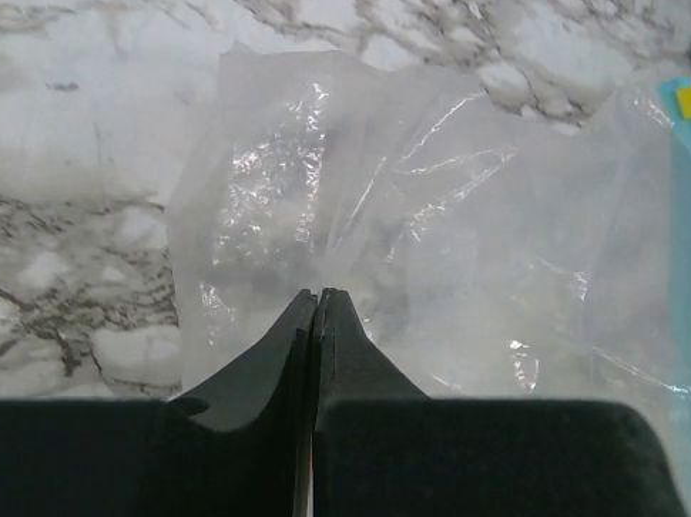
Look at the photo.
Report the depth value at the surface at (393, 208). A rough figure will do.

roughly 27 centimeters

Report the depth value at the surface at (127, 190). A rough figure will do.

roughly 22 centimeters

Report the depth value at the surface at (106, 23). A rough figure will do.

roughly 23 centimeters

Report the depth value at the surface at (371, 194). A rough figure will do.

roughly 26 centimeters

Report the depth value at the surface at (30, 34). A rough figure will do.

roughly 21 centimeters

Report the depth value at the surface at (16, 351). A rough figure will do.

roughly 19 centimeters

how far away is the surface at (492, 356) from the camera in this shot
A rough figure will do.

roughly 26 centimeters

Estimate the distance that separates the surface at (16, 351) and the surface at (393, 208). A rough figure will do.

roughly 16 centimeters

